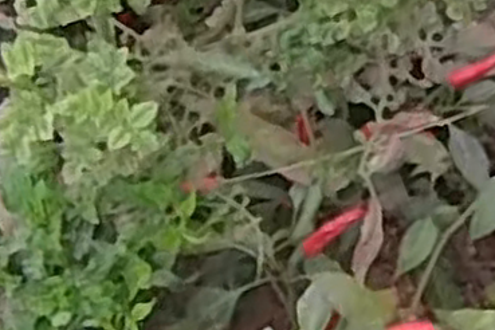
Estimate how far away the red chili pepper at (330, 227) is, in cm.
47.4
